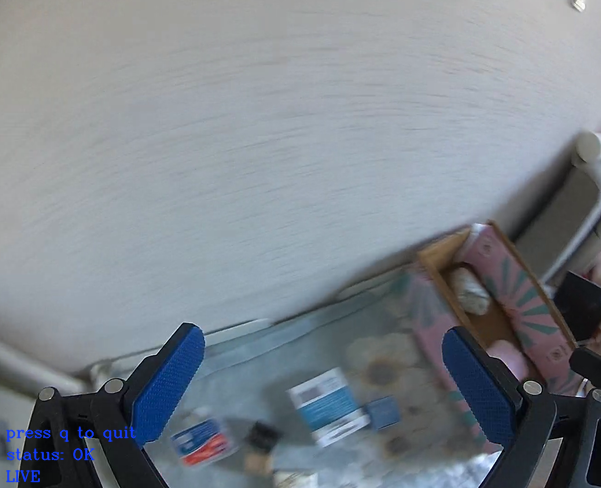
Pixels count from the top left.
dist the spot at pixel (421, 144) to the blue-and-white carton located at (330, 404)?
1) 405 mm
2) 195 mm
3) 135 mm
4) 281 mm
4
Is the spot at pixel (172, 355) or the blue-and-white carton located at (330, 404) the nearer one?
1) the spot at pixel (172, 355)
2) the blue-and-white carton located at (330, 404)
1
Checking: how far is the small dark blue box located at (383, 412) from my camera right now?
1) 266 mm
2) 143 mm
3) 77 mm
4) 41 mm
1
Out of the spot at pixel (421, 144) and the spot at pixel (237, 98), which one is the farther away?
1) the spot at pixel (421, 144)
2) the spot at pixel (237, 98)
1
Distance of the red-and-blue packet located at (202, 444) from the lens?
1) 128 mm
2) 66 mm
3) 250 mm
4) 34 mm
3
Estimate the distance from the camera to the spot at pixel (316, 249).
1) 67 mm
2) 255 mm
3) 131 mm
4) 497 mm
2
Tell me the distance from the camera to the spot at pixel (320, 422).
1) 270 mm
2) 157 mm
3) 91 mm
1
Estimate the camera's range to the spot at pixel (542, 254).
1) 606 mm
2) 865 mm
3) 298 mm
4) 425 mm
4
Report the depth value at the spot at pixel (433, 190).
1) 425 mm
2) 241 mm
2
